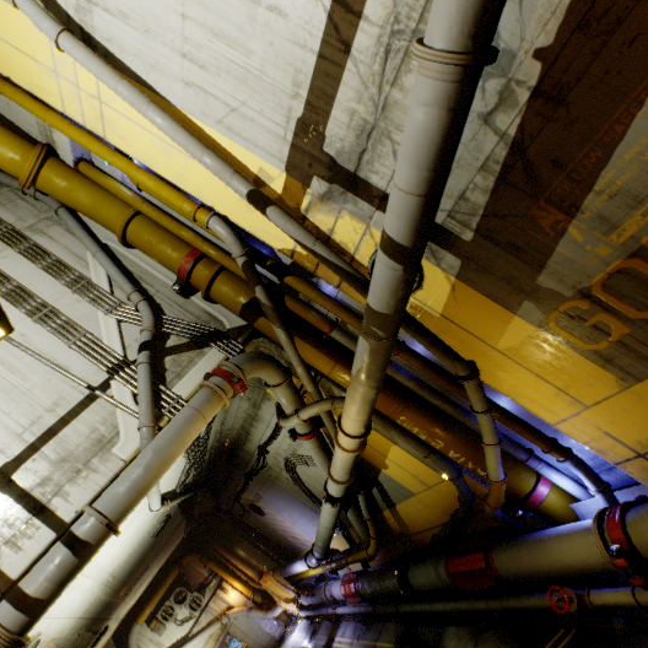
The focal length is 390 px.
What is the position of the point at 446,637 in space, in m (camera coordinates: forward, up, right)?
(8.38, -6.95, 2.68)

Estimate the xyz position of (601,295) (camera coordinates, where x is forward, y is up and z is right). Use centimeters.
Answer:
(482, 31, 322)

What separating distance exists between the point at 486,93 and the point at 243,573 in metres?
22.5

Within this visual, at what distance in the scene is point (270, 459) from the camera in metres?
12.4

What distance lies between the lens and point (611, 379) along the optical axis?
212 inches

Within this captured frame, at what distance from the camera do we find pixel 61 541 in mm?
4768

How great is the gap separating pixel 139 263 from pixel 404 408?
6.38 meters

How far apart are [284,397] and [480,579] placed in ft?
17.7

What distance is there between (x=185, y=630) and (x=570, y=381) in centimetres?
2192

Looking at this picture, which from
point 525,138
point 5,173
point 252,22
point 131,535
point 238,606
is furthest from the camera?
point 238,606

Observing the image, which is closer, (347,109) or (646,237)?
(646,237)

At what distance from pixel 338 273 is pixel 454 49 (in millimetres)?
3124

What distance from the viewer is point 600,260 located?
15.1 feet

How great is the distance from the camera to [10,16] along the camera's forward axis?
6.41 meters

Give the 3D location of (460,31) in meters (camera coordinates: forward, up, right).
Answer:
(3.00, 2.06, 0.96)

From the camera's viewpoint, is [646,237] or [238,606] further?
[238,606]

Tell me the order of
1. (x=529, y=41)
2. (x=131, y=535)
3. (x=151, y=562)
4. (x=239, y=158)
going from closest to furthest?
(x=529, y=41) < (x=239, y=158) < (x=131, y=535) < (x=151, y=562)

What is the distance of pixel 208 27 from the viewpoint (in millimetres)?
5069

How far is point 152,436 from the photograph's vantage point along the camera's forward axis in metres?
6.14

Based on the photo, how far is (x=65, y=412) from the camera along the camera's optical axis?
6.22 meters

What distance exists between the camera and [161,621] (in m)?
18.2

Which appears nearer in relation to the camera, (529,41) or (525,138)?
(529,41)

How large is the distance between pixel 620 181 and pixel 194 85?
5.30m
